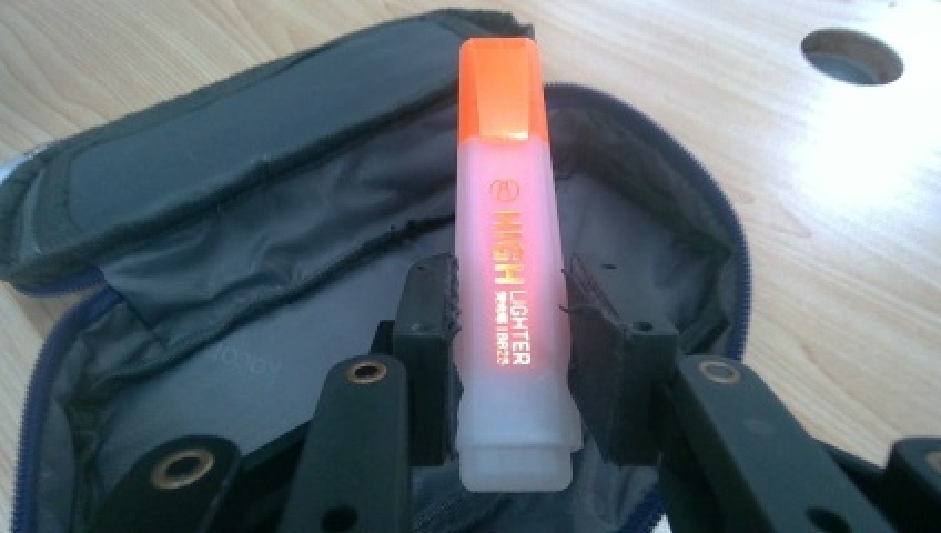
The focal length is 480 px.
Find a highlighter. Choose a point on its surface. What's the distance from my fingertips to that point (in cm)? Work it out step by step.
Where the fingertips would meet: pixel (507, 294), depth ≈ 11.2 cm
Highlighter: pixel (518, 440), depth ≈ 7.7 cm
Forward = object depth - fingertip depth = 7.7 - 11.2 = -3.5 cm
Right of the fingertips ≈ -0.1 cm
Down from the fingertips ≈ 2.2 cm
Straight-line distance = √(forward² + right² + down²) = √((-3.5)² + (-0.1)² + 2.2²) = 4.1 cm
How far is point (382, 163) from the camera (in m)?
0.19
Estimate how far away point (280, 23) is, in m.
0.28
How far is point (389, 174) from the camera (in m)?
0.19
